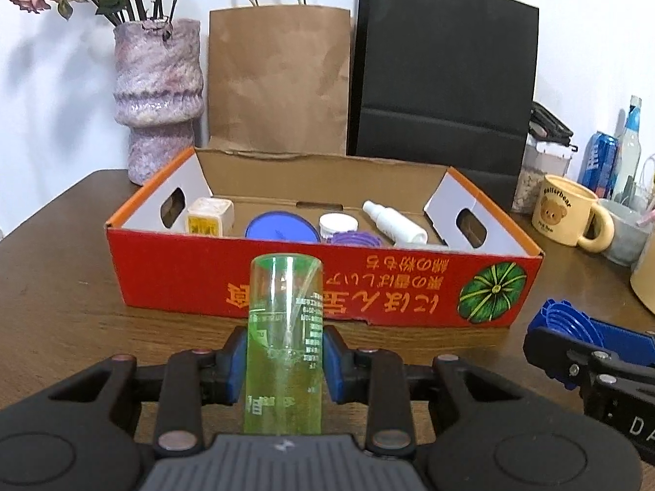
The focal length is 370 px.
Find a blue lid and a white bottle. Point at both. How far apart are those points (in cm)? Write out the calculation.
Blue lid: pixel (273, 225), depth ≈ 32.3 cm
White bottle: pixel (406, 234), depth ≈ 35.6 cm
Offset across the image ≈ 13.3 cm
Depth offset = 35.6 - 32.3 = 3.3 cm
Distance = sqrt(offset across the image^2 + depth offset^2) = sqrt(13.3^2 + 3.3^2) = 13.7 cm
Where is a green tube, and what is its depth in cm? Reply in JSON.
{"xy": [283, 375], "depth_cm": 12.7}
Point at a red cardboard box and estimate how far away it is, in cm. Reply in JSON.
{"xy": [477, 280], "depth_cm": 23.9}
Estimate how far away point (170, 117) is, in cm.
44.6
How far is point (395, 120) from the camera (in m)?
0.441
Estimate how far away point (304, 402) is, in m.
0.126
